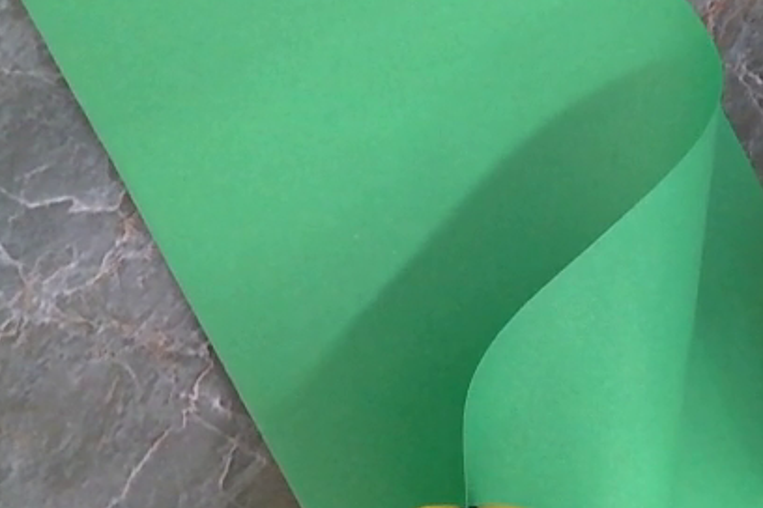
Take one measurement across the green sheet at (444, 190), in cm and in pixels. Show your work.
True size ≈ 9.9 cm
Opposite edges: (203, 323), (709, 44)
Size in the image = √((709 − 203)² + (323 − 44)²) = 578 px
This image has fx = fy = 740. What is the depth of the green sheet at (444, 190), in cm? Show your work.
Distance from the camera = focal length × true size ÷ size in the image = 740 × 9.9 ÷ 578 = 12.7 cm
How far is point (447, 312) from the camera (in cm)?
11.7
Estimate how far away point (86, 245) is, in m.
0.107
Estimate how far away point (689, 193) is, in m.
0.128
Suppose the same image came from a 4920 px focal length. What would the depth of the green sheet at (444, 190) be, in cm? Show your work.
Distance from the camera = focal length × true size ÷ size in the image = 4920 × 9.9 ÷ 578 = 84.3 cm
